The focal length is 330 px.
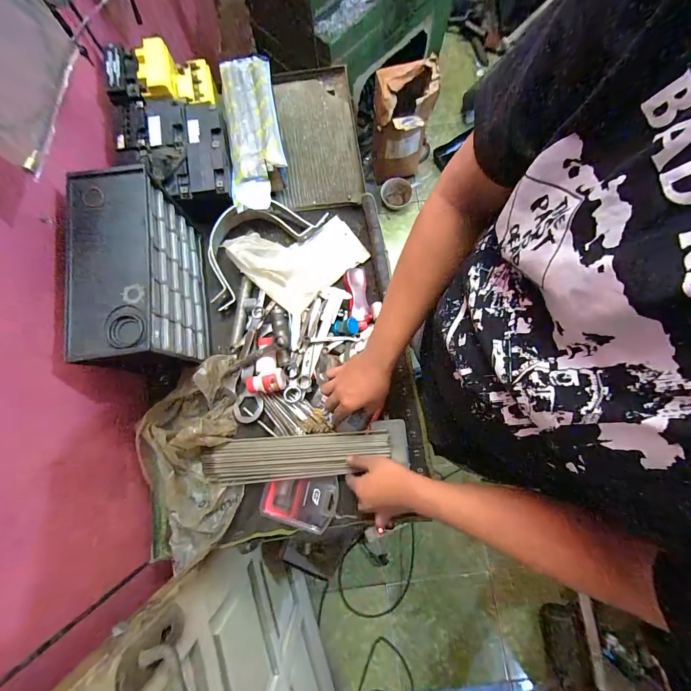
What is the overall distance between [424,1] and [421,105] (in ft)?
1.378

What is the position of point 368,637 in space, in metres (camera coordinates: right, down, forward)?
(0.084, 1.057, 1.200)

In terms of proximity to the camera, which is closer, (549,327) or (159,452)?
(549,327)

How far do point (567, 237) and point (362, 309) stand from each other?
1.440ft

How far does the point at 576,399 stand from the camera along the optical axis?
23.5 centimetres

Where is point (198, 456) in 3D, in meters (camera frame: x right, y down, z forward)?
(-0.276, 0.209, 0.621)

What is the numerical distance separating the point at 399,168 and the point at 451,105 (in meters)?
0.545

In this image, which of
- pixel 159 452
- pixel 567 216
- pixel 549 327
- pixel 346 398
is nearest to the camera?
pixel 567 216

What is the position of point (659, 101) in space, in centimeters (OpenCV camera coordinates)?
(16.7, -13.0, 17.6)

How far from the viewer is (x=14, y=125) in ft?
1.228

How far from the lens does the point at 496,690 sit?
3.860ft

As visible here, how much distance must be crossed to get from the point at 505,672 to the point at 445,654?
0.718 feet

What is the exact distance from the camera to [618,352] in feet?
0.717

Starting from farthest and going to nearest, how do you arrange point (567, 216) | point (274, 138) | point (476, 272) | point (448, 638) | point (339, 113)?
1. point (448, 638)
2. point (339, 113)
3. point (274, 138)
4. point (476, 272)
5. point (567, 216)

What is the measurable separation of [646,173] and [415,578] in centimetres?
147.2

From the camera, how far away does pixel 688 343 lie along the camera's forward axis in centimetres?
18.0

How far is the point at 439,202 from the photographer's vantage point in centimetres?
39.1

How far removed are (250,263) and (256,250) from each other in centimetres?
2.8

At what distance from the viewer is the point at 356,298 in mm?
652

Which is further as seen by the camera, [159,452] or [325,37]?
[325,37]

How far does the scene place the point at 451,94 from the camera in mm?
1721

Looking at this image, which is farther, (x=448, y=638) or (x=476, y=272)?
(x=448, y=638)

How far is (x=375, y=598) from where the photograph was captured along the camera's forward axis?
124.1 cm
